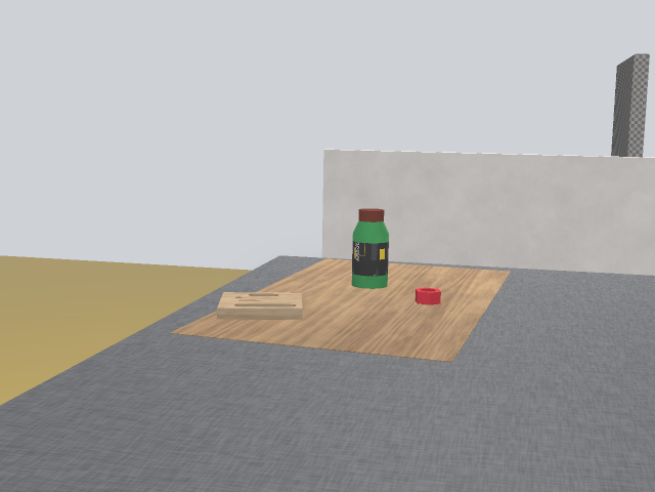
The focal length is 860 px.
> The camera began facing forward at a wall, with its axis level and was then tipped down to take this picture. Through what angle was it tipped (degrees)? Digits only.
8
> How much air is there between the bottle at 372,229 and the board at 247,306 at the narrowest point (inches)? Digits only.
4
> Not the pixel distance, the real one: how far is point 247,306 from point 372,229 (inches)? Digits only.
9
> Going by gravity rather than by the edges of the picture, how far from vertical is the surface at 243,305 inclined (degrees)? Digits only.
87
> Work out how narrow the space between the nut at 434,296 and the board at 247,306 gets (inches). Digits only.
5
